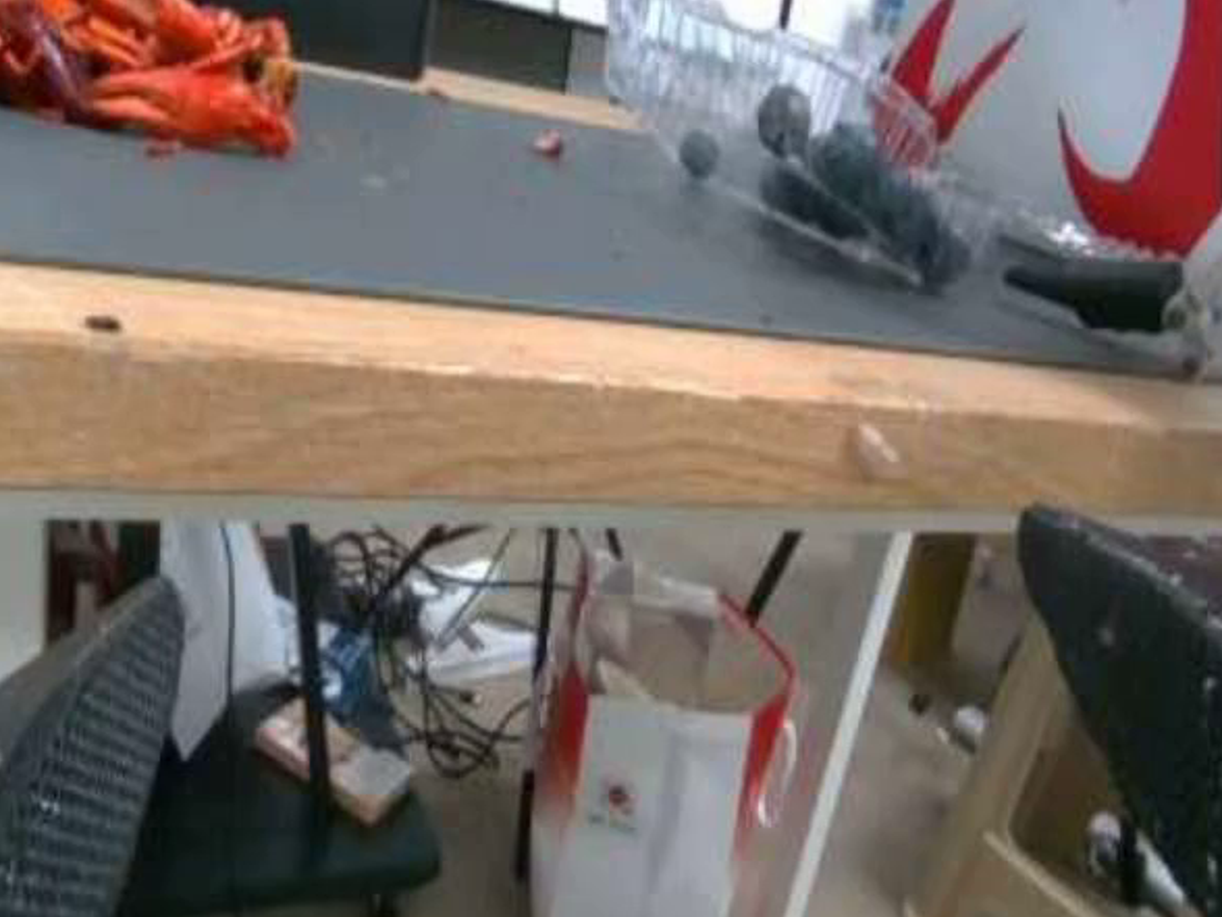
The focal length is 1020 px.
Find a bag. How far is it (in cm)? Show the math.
Position in the image: (666, 751)
Edges: (535, 759), (775, 809)
Size in pixels = sqrt((775 - 535)^2 + (809 - 759)^2) = 245 px
True size ≈ 29.4 cm
Distance from the camera = focal length * true size / size in pixels = 1020 * 29.4 / 245 = 122.4 cm
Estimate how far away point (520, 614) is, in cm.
185.5
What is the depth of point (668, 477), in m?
0.241
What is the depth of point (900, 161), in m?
0.375
